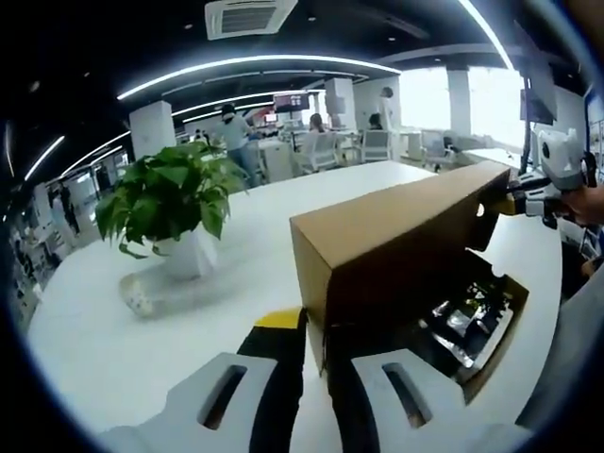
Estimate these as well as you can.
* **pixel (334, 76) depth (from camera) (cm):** 536
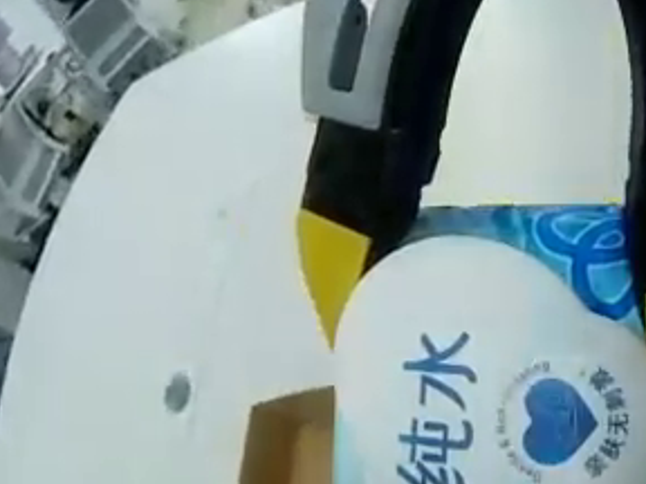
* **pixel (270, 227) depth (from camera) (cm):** 50
